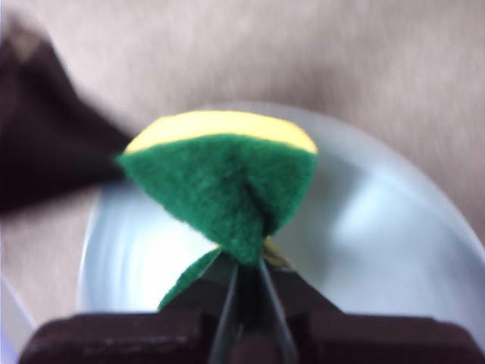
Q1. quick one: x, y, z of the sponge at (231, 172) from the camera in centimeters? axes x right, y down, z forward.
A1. [-0.5, -0.3, 10.9]

